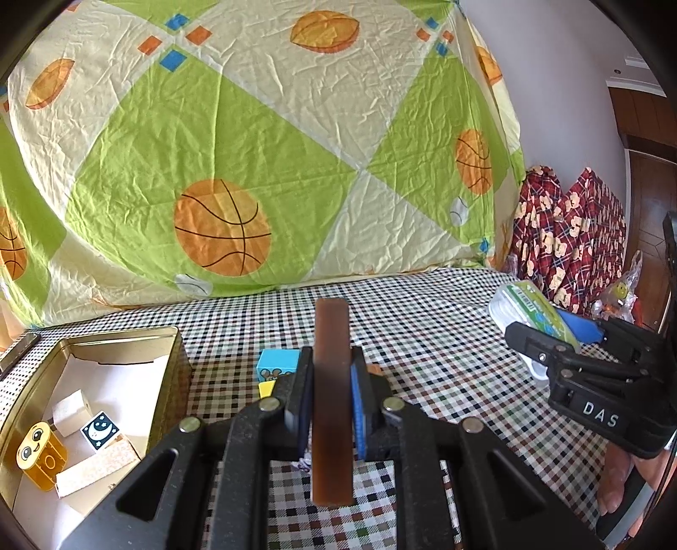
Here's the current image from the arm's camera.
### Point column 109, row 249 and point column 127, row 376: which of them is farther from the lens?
Point column 109, row 249 is the farther one.

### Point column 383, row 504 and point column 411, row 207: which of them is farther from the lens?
Point column 411, row 207 is the farther one.

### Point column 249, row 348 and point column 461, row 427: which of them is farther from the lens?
Point column 249, row 348 is the farther one.

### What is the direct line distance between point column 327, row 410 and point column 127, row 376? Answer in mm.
Around 266 millimetres.

